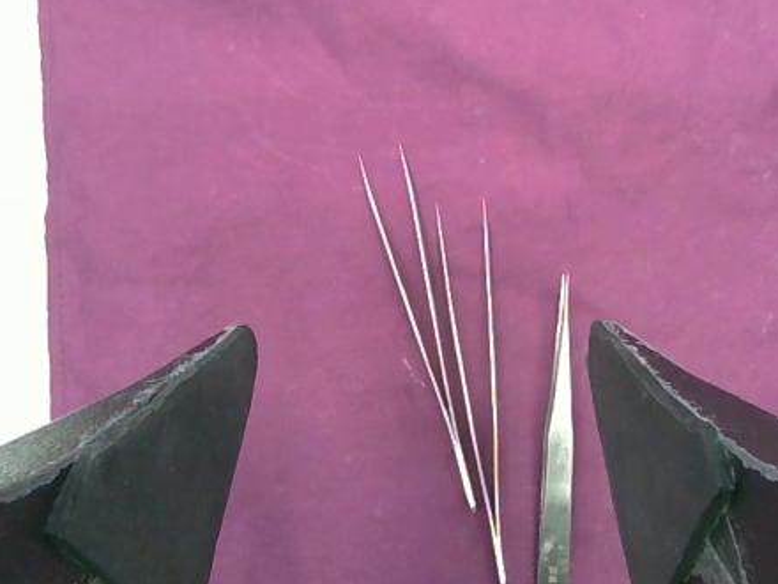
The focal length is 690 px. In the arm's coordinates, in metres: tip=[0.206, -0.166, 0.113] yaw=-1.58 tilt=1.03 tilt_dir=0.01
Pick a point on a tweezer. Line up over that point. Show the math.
Tweezer: pixel (552, 574)
Going straight down, the gripper lands at: (443, 347)
Error right in the picture ≈ 0.037 m
Error up in the picture ≈ -0.075 m
Picture right, in the arm's axes = (cos(yaw), sin(yaw)) = (cos(-1.58), sin(-1.58)) = (-0.009, -1.000)
Picture up, in the arm's axes = (-sin(yaw), cos(yaw)) = (1.000, -0.009)
Move = error right × picture right + error up × picture up = 0.037 × (-0.009, -1.000) + (-0.075) × (1.000, -0.009) = (-0.075, -0.036) m
New position = tip + move = (0.206, -0.166) + (-0.075, -0.036) = (0.131, -0.202) m
Distance to move = √((-0.075)² + (-0.036)²) = 0.083 m
Lined up already (within 0.02 m)? 0.083 ≥ 0.02, so no
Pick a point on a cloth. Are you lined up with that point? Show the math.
Cloth: pixel (603, 38)
Going straight down, the gripper lands at: (443, 347)
Error right in the picture ≈ 0.061 m
Error up in the picture ≈ 0.117 m
Picture right, in the arm's axes = (cos(yaw), sin(yaw)) = (cos(-1.58), sin(-1.58)) = (-0.009, -1.000)
Picture up, in the arm's axes = (-sin(yaw), cos(yaw)) = (1.000, -0.009)
Move = error right × picture right + error up × picture up = 0.061 × (-0.009, -1.000) + 0.117 × (1.000, -0.009) = (0.116, -0.062) m
New position = tip + move = (0.206, -0.166) + (0.116, -0.062) = (0.322, -0.228) m
Distance to move = √(0.116² + (-0.062)²) = 0.132 m
Lined up (within 0.02 m)? 0.132 ≥ 0.02, so no
